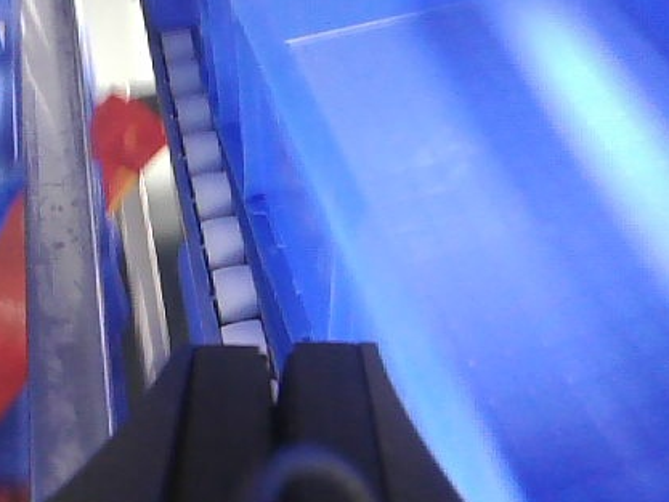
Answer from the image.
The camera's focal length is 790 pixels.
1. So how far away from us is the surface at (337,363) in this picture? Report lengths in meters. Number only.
0.110
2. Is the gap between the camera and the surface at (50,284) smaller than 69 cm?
yes
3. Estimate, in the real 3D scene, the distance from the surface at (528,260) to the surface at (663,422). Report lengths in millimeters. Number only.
100
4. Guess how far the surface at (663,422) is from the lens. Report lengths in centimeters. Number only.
39.4
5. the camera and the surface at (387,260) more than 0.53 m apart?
no
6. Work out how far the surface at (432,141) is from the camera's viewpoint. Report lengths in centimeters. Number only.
49.4
